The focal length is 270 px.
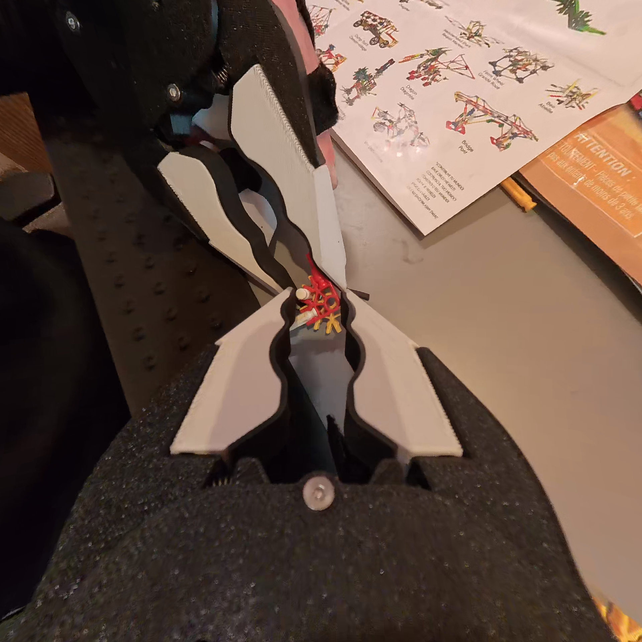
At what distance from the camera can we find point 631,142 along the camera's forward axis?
155mm

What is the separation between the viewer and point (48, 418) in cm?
17.6

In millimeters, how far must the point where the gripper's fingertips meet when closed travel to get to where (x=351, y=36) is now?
217

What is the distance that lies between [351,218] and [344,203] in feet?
0.04

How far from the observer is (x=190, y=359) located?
0.16 metres

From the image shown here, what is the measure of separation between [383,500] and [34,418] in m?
0.23

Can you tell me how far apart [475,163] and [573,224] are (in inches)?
2.59

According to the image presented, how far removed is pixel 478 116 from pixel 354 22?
0.444 feet

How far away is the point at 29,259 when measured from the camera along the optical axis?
0.21 meters

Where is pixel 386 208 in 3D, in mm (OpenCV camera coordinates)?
(45, -78, 186)

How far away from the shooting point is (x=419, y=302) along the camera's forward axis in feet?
0.55

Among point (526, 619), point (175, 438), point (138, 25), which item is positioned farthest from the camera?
point (138, 25)

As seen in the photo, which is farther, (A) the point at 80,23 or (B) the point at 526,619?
(A) the point at 80,23

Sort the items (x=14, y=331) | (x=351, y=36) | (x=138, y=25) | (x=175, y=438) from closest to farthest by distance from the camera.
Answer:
(x=175, y=438)
(x=138, y=25)
(x=14, y=331)
(x=351, y=36)

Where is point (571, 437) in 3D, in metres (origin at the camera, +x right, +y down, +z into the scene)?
(0.129, 0.060, 0.139)

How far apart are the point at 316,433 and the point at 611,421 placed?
0.499ft

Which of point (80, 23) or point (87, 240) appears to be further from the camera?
point (87, 240)

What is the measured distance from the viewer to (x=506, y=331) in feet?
0.51

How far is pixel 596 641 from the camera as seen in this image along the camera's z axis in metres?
0.04

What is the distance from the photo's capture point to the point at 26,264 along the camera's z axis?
0.20 metres

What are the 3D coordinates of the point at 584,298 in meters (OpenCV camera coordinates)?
(0.149, -0.013, 0.152)

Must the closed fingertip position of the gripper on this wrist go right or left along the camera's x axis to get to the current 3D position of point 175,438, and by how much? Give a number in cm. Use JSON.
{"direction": "left", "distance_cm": 3.5}

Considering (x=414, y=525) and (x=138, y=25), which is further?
(x=138, y=25)

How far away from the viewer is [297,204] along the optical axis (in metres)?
0.13

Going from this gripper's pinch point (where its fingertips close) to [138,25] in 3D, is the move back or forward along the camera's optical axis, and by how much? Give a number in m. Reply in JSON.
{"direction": "back", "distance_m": 0.053}

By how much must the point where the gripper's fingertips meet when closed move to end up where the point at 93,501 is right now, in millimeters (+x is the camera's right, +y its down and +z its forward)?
(-46, 51, -99)

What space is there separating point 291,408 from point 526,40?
11.26 inches
